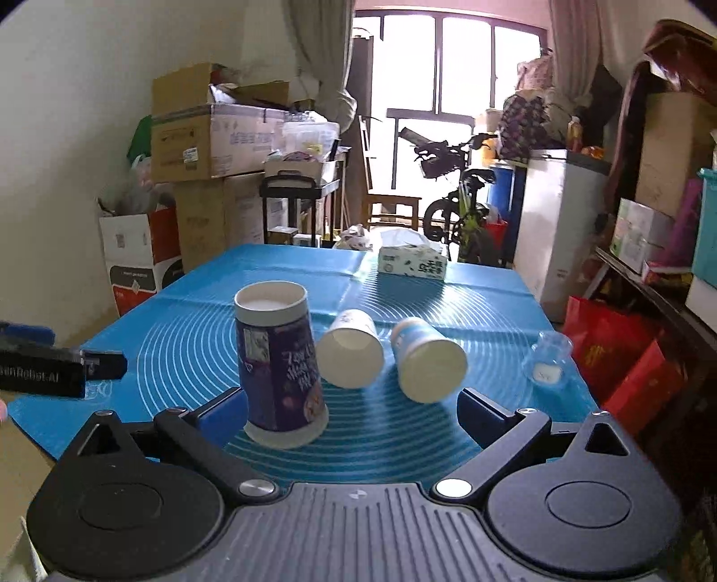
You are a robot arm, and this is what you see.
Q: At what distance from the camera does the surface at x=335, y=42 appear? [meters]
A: 1.523 meters
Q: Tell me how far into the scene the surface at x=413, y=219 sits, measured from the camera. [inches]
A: 79.1 inches
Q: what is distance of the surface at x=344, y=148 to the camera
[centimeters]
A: 176.2 centimeters
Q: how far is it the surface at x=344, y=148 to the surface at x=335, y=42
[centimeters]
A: 72.9 centimeters
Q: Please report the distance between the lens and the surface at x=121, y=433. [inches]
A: 2.7 inches
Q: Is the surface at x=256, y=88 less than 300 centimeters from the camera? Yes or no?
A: yes
